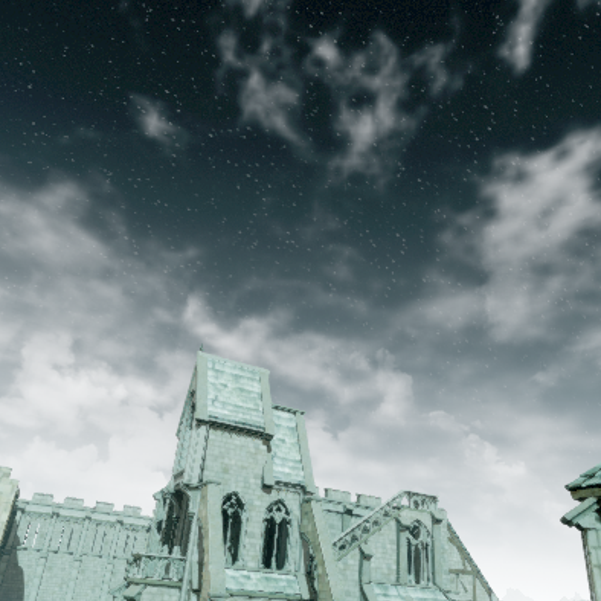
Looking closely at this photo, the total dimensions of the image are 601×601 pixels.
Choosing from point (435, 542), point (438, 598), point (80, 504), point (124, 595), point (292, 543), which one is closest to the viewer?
point (124, 595)

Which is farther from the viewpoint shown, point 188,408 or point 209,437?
point 188,408

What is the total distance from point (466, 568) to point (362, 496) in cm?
1041

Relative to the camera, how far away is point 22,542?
51524 mm

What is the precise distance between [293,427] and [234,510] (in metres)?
8.15

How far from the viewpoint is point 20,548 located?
51.1 meters

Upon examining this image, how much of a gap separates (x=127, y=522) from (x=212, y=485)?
3774cm

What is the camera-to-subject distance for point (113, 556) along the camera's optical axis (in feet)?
179

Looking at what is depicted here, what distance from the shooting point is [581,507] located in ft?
32.4

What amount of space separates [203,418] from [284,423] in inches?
292

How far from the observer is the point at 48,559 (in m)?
51.8

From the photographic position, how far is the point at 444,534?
38899 millimetres

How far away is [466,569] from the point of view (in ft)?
128

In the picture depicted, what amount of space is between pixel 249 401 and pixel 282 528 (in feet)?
30.0

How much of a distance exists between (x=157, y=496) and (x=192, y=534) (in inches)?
426

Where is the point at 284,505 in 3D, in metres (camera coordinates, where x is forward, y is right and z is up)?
(30.58, -1.12, -13.71)

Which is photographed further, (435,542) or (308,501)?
(435,542)

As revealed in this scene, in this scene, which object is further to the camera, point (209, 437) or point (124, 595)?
point (209, 437)

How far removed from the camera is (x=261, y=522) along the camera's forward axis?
29345 millimetres

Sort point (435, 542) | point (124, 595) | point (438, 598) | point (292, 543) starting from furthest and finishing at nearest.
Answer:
point (435, 542) > point (438, 598) > point (292, 543) > point (124, 595)

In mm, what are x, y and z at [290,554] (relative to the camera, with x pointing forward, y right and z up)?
(29132, -685, -16326)

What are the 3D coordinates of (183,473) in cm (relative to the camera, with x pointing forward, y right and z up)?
(2889, -729, -1093)

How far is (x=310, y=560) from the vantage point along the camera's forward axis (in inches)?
1288
